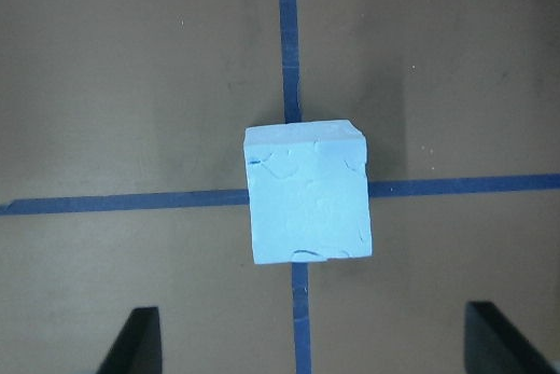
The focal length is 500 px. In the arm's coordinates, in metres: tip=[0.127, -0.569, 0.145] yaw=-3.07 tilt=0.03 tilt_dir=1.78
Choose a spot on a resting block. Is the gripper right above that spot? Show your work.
Resting block: pixel (307, 182)
Spot straight below the gripper: (297, 228)
Offset right in the image ≈ 0.006 m
Offset up in the image ≈ 0.024 m
Image right, in the arm's axes = (cos(yaw), sin(yaw)) = (cos(-3.07), sin(-3.07)) = (-0.997, -0.072)
Image up, in the arm's axes = (-sin(yaw), cos(yaw)) = (0.072, -0.997)
Move = offset right · image right + offset up · image up = 0.006 · (-0.997, -0.072) + 0.024 · (0.072, -0.997) = (-0.004, -0.024) m
New position = tip + move = (0.127, -0.569) + (-0.004, -0.024) = (0.123, -0.593) m
Length of the move = √((-0.004)² + (-0.024)²) = 0.024 m
Lined up (within 0.02 m)? 0.024 ≥ 0.02, so no
